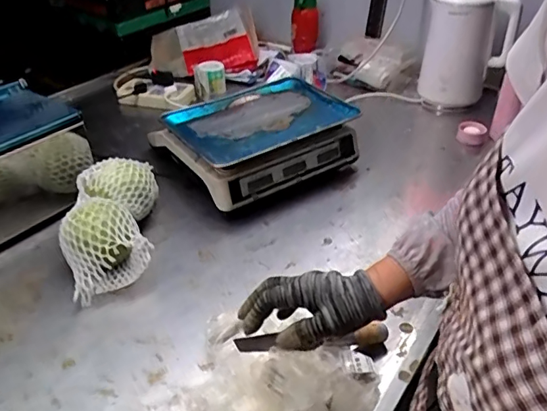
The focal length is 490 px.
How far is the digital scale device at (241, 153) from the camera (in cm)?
97.5
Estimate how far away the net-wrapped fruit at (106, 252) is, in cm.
74.0
